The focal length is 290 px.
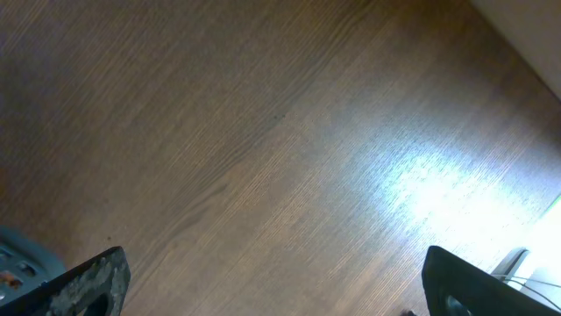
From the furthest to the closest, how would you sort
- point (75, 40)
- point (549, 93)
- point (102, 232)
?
point (549, 93), point (102, 232), point (75, 40)

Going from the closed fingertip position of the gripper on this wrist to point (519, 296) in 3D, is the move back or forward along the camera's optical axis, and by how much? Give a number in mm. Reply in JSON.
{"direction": "back", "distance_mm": 31}

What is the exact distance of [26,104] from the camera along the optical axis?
1.038 feet

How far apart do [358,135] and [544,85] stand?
0.268 meters

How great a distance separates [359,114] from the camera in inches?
14.17

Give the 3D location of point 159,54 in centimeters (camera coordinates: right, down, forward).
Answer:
(-13.6, -11.7, 32.6)

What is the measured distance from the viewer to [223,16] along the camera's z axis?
1.077 ft

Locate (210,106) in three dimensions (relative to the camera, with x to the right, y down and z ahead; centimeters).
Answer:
(-8.0, -6.0, 33.9)

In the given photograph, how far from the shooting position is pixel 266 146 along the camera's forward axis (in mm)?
352

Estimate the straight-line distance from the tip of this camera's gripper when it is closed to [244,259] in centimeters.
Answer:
29.2

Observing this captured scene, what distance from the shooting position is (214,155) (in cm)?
34.6

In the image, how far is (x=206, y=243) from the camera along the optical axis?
0.359 meters

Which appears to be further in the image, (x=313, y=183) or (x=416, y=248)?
(x=416, y=248)

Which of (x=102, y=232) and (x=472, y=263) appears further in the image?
(x=472, y=263)

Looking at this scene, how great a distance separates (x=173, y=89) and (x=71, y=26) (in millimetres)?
127

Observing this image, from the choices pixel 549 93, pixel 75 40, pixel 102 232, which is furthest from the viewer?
pixel 549 93

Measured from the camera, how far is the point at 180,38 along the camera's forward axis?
12.83 inches

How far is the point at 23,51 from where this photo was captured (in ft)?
1.017

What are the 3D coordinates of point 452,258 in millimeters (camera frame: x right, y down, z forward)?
(50, 29, 81)

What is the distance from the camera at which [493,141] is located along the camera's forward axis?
384mm

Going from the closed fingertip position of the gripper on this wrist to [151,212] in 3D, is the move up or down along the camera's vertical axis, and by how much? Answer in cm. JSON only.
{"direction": "down", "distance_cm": 3.3}

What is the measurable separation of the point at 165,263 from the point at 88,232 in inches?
3.86

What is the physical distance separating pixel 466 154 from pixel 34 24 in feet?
1.790

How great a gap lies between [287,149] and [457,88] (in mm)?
237

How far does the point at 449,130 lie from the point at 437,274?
1.142ft

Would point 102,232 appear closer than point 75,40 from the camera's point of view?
No

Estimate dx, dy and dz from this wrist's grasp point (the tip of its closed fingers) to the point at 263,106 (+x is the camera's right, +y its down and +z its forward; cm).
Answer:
(-1.7, -9.6, 25.1)
